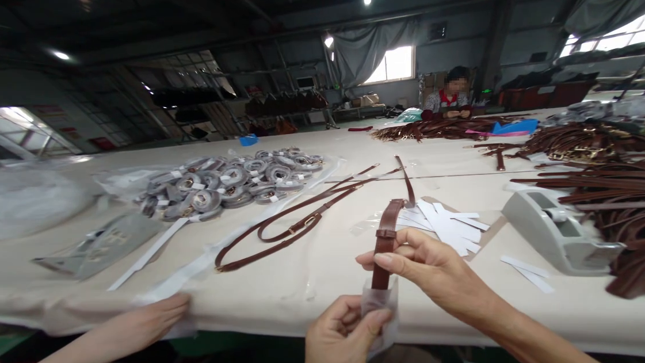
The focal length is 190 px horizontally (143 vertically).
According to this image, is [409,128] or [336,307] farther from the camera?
[409,128]

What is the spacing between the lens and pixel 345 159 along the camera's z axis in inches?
39.60

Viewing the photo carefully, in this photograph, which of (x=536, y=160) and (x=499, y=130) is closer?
(x=536, y=160)

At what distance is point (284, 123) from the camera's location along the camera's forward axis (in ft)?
13.137

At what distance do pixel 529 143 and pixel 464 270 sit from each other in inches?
40.17

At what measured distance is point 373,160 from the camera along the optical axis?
36.70 inches

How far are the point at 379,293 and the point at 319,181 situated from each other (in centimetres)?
64.2

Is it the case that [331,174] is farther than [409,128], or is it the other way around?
[409,128]

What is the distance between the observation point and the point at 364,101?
5286mm

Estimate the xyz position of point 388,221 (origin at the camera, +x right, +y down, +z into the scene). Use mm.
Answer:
(81, 66, 215)

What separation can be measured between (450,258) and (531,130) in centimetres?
129.5

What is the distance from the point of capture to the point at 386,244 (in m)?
0.194

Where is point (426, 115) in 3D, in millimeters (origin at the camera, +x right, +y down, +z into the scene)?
(957, -815, 1571)

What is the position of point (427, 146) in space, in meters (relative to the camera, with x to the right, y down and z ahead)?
(0.608, -0.272, 0.985)

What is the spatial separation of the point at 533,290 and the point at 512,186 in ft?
1.363

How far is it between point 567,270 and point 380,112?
635.3 cm

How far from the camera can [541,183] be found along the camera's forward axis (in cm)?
46.1

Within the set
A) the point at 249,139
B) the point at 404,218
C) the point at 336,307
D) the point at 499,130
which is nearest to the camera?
the point at 336,307

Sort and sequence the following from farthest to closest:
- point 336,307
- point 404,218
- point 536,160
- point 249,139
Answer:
1. point 249,139
2. point 536,160
3. point 404,218
4. point 336,307

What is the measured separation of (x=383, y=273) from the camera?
0.196 metres

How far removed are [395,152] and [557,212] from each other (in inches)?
30.17

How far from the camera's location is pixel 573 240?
0.808 feet

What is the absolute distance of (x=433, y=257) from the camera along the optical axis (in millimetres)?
162
